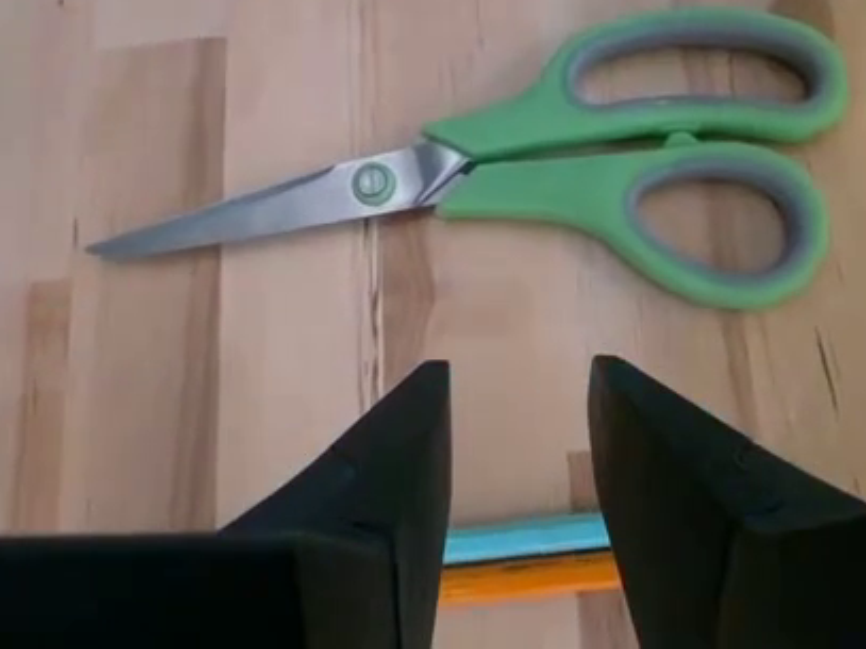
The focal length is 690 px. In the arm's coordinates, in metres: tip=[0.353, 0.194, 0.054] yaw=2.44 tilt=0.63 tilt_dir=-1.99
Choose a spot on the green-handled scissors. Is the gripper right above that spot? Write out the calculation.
Green-handled scissors: at (477, 171)
Where the gripper would land: (544, 401)
Offset right in the picture ≈ -0.014 m
Offset up in the picture ≈ 0.056 m
Picture right, in the arm's axes = (cos(yaw), sin(yaw)) = (cos(2.44), sin(2.44)) = (-0.764, 0.645)
Picture up, in the arm's axes = (-sin(yaw), cos(yaw)) = (-0.645, -0.764)
Move = offset right * picture right + offset up * picture up = -0.014 * (-0.764, 0.645) + 0.056 * (-0.645, -0.764) = (-0.025, -0.052) m
Goal = tip + move = (0.353, 0.194) + (-0.025, -0.052) = (0.328, 0.142) m
Length of the move = sqrt((-0.025)^2 + (-0.052)^2) = 0.058 m
Lined up (within 0.02 m)? 0.058 >= 0.02, so no
